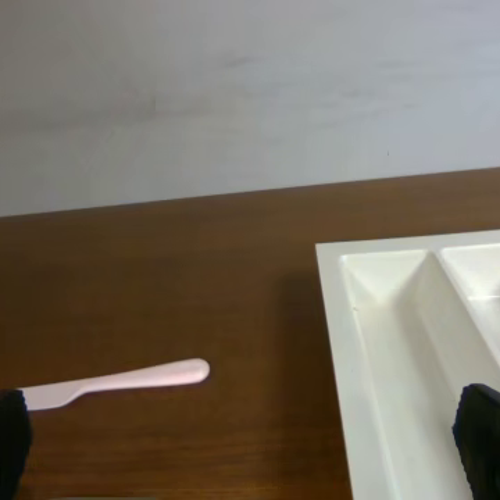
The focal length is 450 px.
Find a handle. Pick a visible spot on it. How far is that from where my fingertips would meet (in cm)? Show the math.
Where the fingertips would meet: pixel (241, 410), depth ≈ 9.5 cm
Handle: pixel (181, 372), depth ≈ 33.2 cm
Forward = object depth - fingertip depth = 33.2 - 9.5 = 23.7 cm
Right of the fingertips ≈ -4.7 cm
Down from the fingertips ≈ 5.6 cm
Distance = √(forward² + right² + down²) = √(23.7² + (-4.7)² + 5.6²) = 24.8 cm
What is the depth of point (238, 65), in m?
0.532
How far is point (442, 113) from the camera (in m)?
0.555
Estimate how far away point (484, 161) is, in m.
0.585
